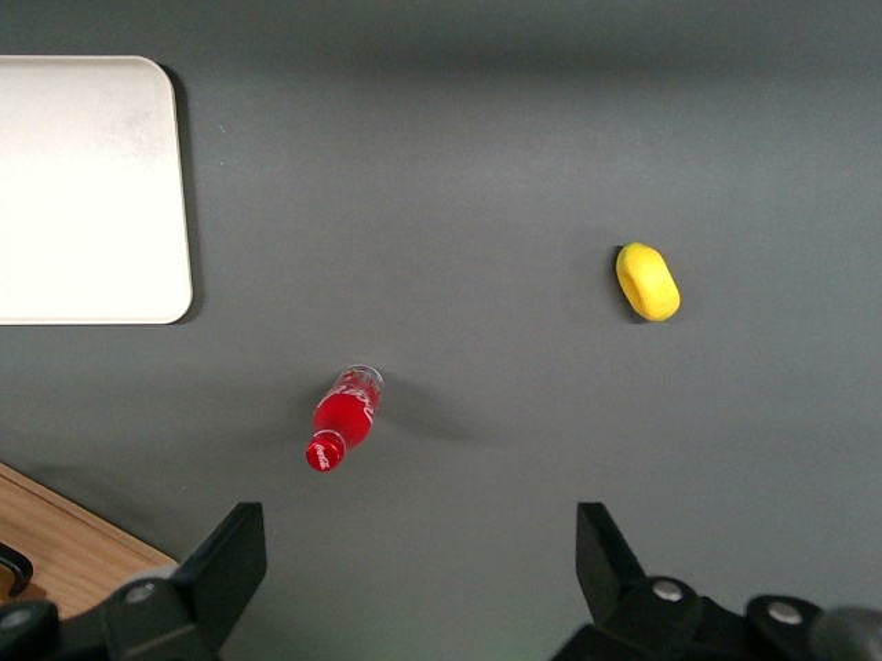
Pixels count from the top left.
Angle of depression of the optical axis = 79°
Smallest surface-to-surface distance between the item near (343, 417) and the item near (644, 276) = 0.271 meters
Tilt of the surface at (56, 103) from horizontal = 1°
